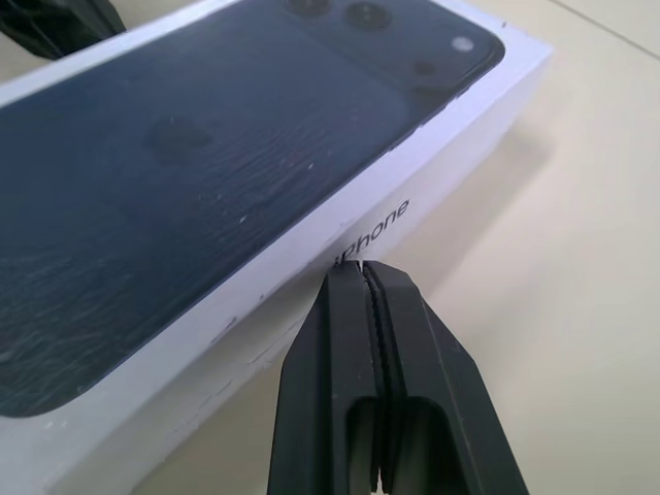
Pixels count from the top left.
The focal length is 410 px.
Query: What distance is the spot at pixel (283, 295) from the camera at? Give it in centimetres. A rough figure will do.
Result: It's about 9 cm away.
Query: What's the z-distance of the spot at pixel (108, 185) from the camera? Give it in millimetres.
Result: Close to 89 mm.
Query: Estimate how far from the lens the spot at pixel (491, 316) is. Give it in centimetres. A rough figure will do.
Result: It's about 13 cm away.
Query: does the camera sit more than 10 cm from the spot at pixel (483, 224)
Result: Yes
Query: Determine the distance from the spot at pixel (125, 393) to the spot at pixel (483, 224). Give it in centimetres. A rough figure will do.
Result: ~13 cm
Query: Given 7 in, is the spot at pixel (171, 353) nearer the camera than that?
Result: Yes
